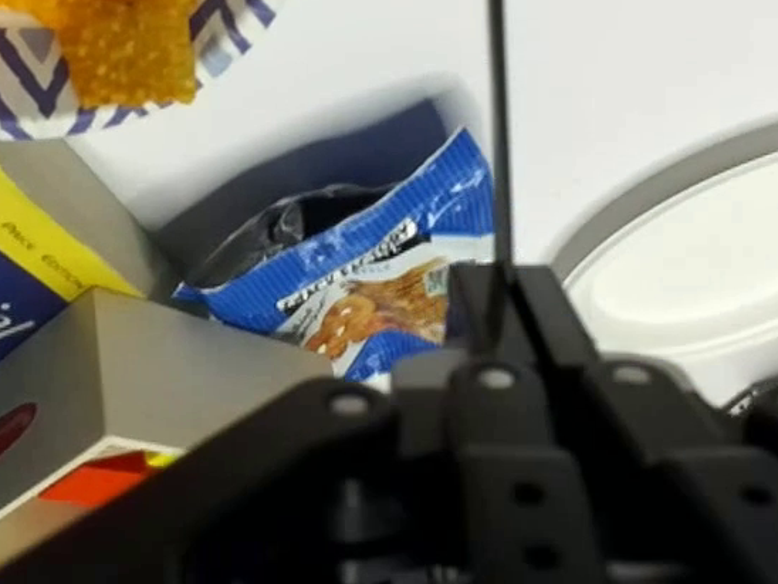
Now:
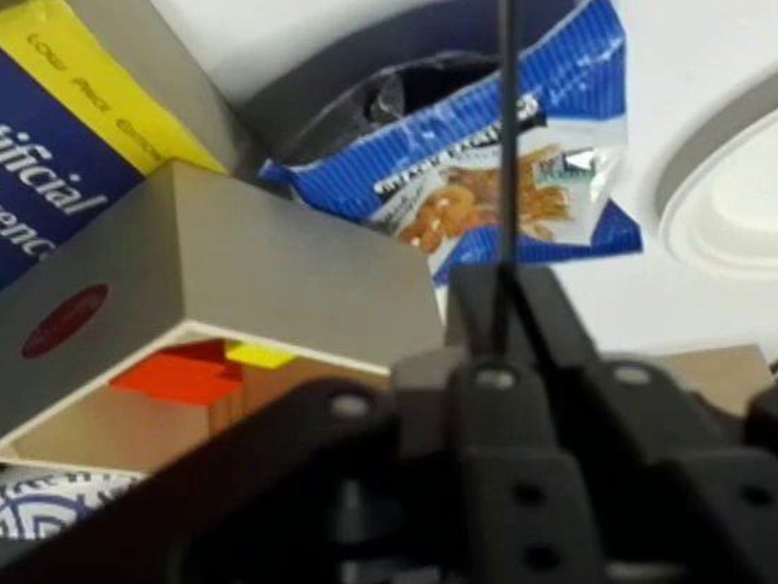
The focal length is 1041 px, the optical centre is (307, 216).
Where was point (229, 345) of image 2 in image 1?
[148, 456]
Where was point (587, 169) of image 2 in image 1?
hidden
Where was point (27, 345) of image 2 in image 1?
out of view
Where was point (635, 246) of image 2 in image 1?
hidden
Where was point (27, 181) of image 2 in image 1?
out of view
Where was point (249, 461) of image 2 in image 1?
on the gripper
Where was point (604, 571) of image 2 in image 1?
on the gripper
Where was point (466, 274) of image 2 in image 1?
on the gripper
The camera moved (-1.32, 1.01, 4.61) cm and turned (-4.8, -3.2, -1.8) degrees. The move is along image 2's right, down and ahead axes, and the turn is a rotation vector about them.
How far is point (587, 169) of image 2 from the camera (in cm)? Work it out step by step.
Match in image 1: hidden, so can't triangulate
Depth by eye ≈ 43.4 cm
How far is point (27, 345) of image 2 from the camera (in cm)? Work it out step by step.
Match in image 1: out of view, so can't triangulate
Depth by eye ≈ 37.6 cm
